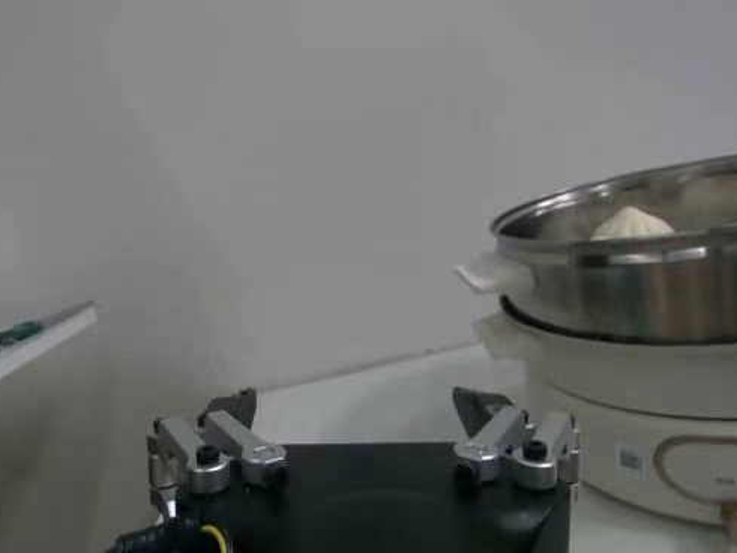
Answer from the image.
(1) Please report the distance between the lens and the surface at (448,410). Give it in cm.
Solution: Approximately 59.1 cm
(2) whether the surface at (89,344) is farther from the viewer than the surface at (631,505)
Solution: Yep
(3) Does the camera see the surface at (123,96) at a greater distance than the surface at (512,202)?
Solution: Nope
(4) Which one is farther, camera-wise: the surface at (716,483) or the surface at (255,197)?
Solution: The surface at (255,197)
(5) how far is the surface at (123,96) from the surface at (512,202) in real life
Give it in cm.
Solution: Approximately 55.7 cm
